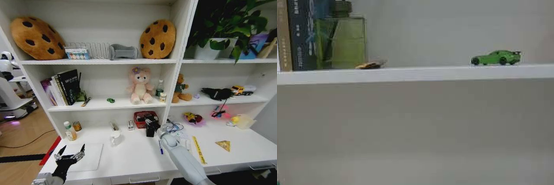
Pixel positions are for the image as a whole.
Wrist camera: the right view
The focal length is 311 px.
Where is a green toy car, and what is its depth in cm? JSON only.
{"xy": [495, 58], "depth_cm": 52.1}
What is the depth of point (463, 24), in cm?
66.2
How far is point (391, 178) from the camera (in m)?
0.749
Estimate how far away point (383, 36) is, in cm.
67.4
